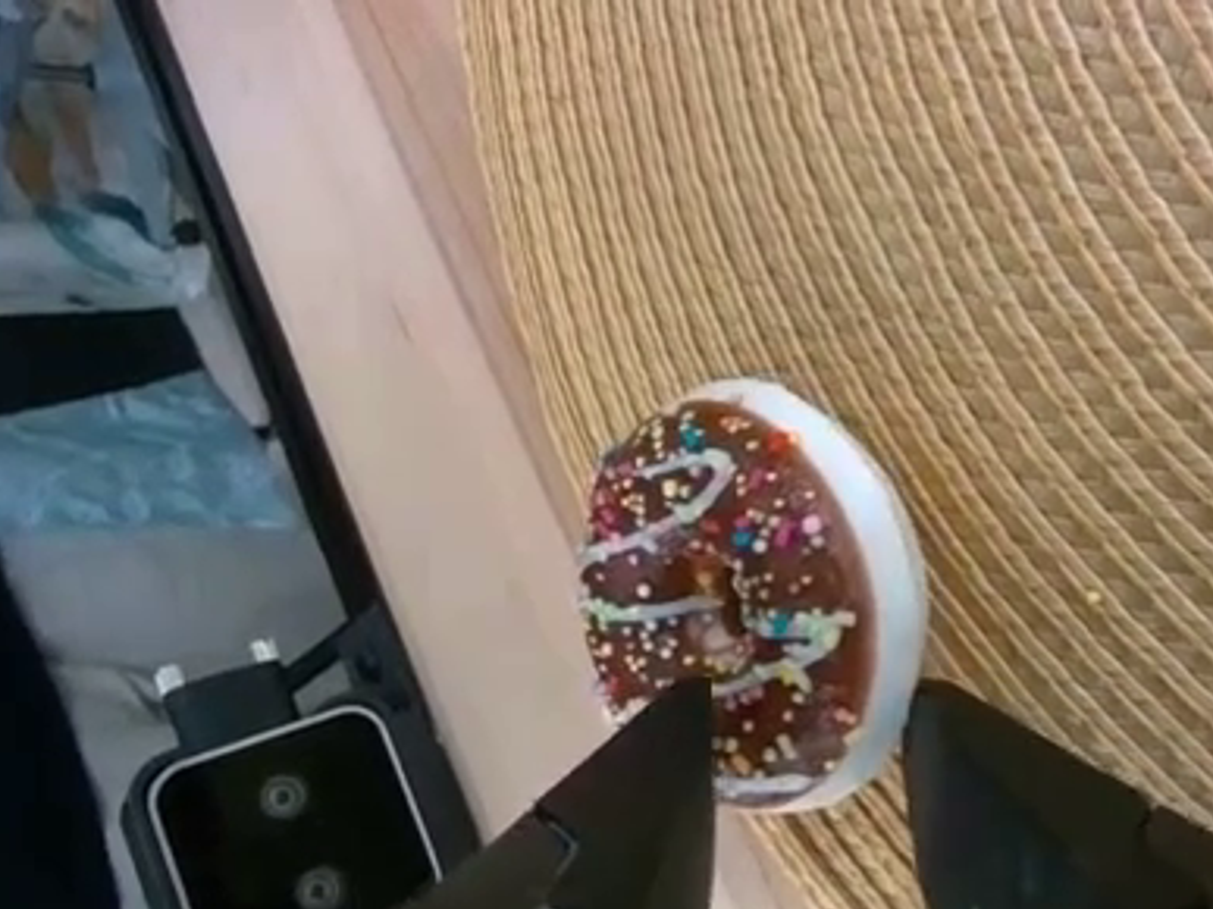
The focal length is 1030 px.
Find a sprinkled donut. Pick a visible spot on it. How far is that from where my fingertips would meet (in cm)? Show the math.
Where the fingertips would meet: at (829, 732), depth ≈ 10.9 cm
Sprinkled donut: at (744, 597), depth ≈ 10.7 cm
Forward = object depth - fingertip depth = 10.7 - 10.9 = -0.2 cm
Right of the fingertips ≈ -0.9 cm
Down from the fingertips ≈ -1.4 cm
Distance = √(forward² + right² + down²) = √((-0.2)² + (-0.9)² + (-1.4)²) = 1.7 cm
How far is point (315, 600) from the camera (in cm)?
22.4
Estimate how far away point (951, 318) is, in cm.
10.5
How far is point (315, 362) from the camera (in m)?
0.211
